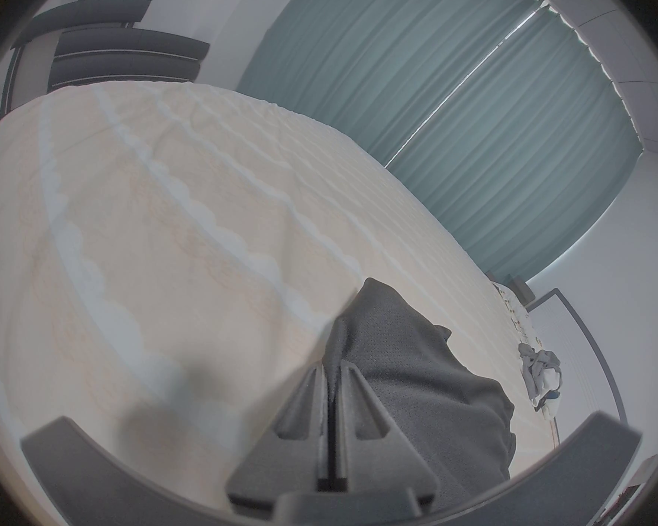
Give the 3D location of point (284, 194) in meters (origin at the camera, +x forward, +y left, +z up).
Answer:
(0.184, 0.044, 0.069)

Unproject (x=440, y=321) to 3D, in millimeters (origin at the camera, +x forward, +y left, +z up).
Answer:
(226, -147, -77)

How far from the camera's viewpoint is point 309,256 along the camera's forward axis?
0.15m

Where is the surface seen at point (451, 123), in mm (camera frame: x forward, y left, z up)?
(1063, -878, 1009)

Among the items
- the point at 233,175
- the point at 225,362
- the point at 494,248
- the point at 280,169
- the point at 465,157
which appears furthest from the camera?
the point at 494,248

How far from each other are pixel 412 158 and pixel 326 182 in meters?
1.37

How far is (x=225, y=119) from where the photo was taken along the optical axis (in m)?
0.22

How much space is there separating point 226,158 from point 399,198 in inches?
23.24

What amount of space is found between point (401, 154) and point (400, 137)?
0.13 meters

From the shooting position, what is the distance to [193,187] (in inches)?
4.62

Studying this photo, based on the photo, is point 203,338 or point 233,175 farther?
point 233,175

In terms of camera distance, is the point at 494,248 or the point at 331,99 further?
the point at 494,248

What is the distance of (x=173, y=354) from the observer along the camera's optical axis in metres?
0.06

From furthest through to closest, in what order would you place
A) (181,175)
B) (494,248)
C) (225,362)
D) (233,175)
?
(494,248), (233,175), (181,175), (225,362)

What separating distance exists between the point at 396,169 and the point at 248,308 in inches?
62.13

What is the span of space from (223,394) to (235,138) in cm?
25.8

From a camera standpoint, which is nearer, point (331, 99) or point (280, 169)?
point (280, 169)

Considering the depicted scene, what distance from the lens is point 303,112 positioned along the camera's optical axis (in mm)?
1351

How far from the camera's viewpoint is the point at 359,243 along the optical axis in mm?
214

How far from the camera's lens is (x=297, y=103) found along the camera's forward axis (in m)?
1.32

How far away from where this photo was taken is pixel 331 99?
124.3 centimetres

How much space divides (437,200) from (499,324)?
44.18 inches

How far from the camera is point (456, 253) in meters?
0.72
